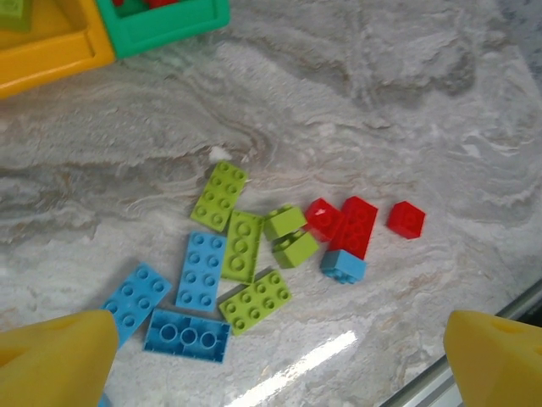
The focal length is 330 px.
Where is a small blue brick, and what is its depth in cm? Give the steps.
Position in the image: (198, 286)
Opposite edges: (194, 308), (207, 233)
Size in the image = √((207 - 194)² + (308 - 233)²) = 76 px
Real size ≈ 6.3 cm
Depth = focal length · real size / size in the image = 330 · 6.3 / 76 = 27.4 cm
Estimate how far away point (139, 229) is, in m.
0.29
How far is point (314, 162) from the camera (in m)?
0.37
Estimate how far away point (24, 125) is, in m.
0.27
